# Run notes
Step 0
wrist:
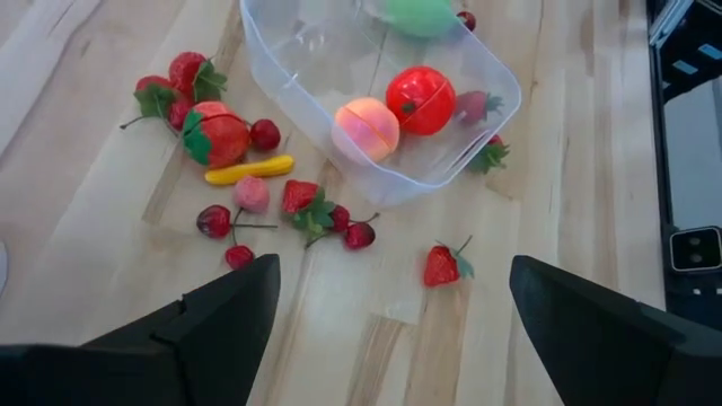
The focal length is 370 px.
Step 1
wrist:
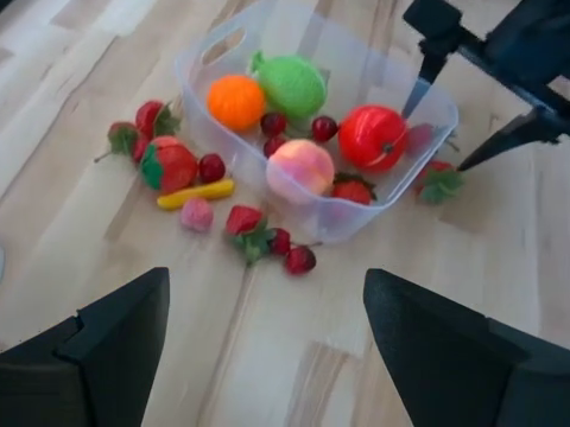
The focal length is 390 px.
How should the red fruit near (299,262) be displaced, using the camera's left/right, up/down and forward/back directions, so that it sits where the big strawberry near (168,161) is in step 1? Left: 4.0 inches, up: 3.1 inches, forward: 0.1 inches.
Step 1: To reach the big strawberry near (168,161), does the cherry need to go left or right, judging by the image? Left.
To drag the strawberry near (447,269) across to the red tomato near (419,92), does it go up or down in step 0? Up.
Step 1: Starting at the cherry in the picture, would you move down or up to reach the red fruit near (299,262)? Down.
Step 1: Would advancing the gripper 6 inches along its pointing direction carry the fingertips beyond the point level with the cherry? No.
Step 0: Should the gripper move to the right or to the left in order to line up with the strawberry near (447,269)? Right.
